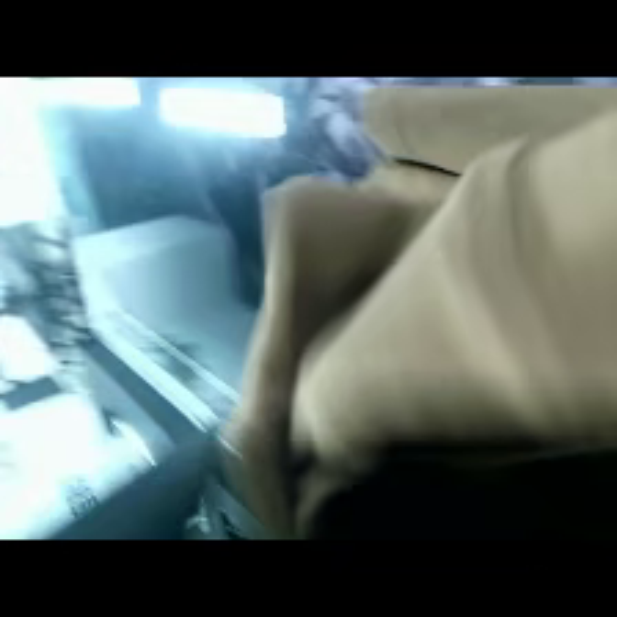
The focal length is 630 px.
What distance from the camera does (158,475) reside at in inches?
4.82
